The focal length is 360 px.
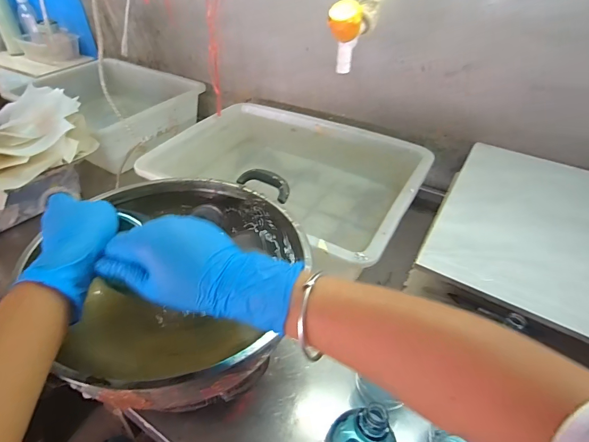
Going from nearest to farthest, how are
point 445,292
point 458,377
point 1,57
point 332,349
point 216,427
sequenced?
point 458,377 → point 332,349 → point 216,427 → point 445,292 → point 1,57

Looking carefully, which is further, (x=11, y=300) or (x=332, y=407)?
(x=332, y=407)

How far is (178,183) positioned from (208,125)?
12.22 inches

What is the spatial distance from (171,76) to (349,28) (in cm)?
80.2

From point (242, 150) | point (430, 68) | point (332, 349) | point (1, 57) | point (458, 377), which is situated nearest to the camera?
point (458, 377)

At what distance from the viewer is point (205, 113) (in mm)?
1061

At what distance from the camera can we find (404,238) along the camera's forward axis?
754 mm

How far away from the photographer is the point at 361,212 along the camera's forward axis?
0.709 m

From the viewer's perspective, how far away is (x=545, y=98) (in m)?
0.666

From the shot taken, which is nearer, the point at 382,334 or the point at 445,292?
the point at 382,334

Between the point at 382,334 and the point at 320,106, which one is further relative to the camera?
the point at 320,106

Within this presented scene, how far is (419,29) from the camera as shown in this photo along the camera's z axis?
684 mm

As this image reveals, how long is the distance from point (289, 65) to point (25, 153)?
1.963ft

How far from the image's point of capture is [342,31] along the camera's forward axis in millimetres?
458

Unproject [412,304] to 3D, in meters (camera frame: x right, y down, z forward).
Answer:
(0.074, 0.054, 0.236)

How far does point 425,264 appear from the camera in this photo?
51.2 centimetres

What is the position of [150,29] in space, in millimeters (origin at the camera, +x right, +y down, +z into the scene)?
(-427, -568, 1015)

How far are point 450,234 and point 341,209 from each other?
238 millimetres

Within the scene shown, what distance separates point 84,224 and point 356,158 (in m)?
0.593

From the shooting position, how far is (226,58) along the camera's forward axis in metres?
0.935

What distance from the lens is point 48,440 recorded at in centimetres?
92.4

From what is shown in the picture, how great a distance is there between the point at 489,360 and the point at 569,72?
0.621 metres

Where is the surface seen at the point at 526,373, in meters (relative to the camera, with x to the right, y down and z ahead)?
(0.124, 0.082, 0.205)
